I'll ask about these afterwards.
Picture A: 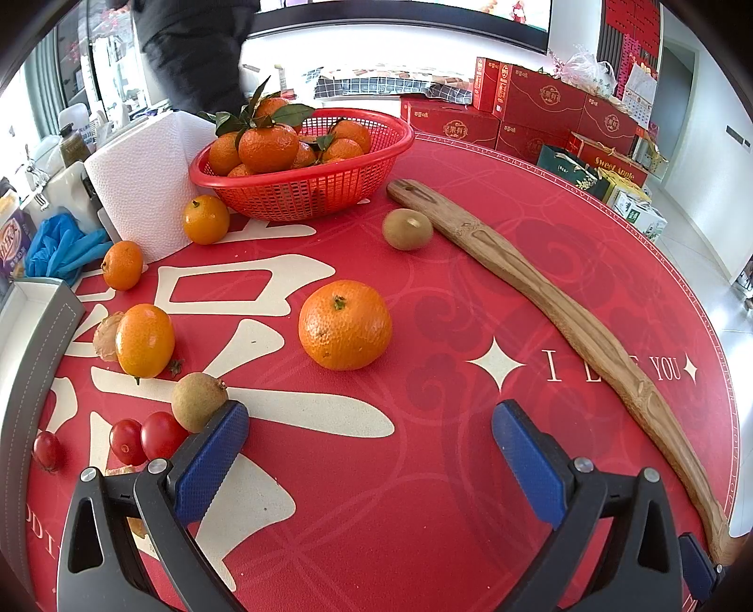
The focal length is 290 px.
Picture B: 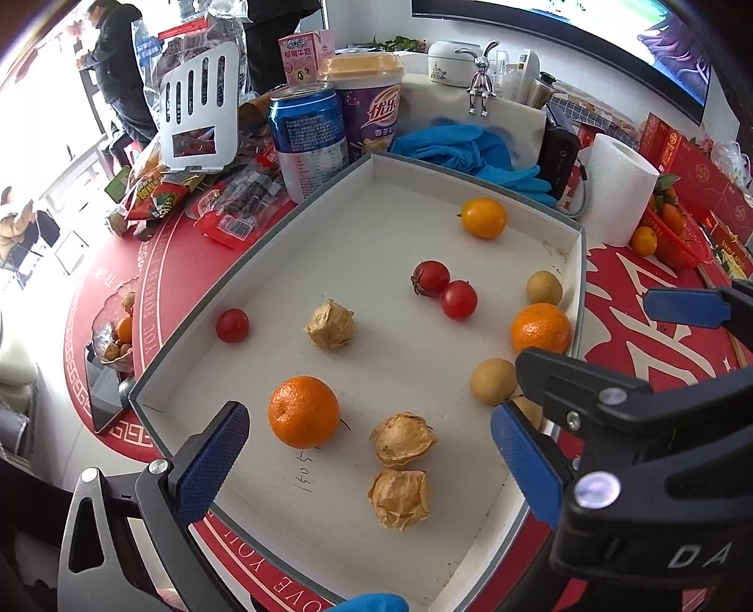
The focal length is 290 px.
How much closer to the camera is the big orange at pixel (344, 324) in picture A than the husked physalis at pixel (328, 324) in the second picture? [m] 0.047 metres
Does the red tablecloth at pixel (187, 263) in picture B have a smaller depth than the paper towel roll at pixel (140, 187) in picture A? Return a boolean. false
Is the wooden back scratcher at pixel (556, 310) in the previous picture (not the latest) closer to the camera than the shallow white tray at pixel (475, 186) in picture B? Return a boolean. true
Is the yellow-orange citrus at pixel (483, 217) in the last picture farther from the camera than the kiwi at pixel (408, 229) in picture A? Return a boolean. true
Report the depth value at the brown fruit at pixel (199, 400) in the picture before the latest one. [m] approximately 0.094 metres
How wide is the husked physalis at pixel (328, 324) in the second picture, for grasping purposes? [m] approximately 0.026 metres
